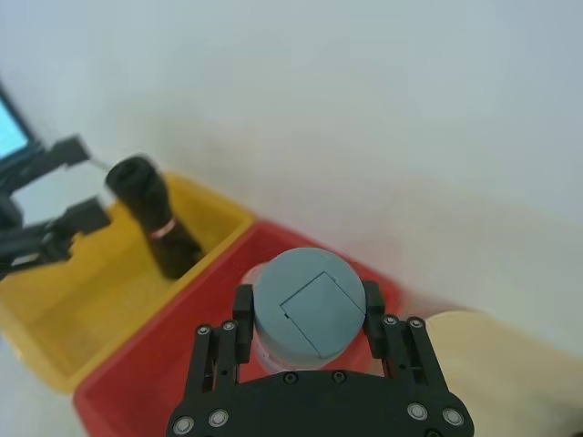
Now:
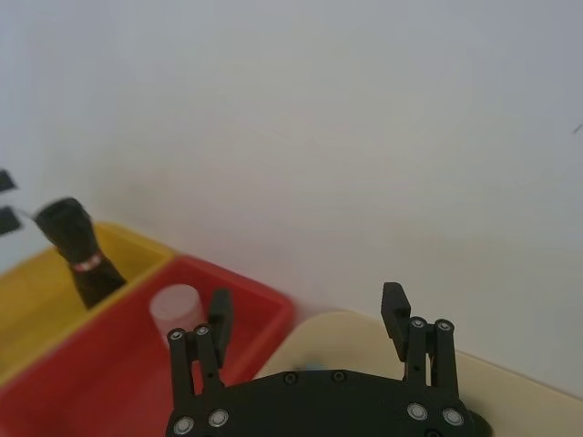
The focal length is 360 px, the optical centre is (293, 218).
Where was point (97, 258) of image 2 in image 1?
[171, 222]
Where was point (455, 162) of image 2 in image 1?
out of view
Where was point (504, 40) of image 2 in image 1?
out of view
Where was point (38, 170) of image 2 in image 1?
[94, 107]
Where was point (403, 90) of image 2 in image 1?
out of view
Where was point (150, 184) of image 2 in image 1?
[228, 138]
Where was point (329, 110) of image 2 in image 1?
[539, 76]
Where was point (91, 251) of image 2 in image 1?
[166, 217]
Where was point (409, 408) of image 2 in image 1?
on the gripper
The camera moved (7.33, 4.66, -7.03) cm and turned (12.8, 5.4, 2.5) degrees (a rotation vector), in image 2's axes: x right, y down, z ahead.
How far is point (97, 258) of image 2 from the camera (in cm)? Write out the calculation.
Match in image 1: (171, 222)
Lens distortion: small
Corrected for the turn = (171, 222) rotated by (-12.8, -5.4, -2.5) degrees = (129, 312)
Shift in y = 312 - 258 = 54 px
Pixels from centre = 312 - 218 = 94 px
Depth = (focal length * move down - pixels from centre * move ahead) / shift = (360 * 4.66 - 94 * (-7.03)) / 54 = (1677.6 - (-660.82)) / 54 = 2338.42 / 54 = 43.3 cm
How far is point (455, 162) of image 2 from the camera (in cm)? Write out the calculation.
Match in image 1: out of view, so can't triangulate
Depth ≈ 23.5 cm
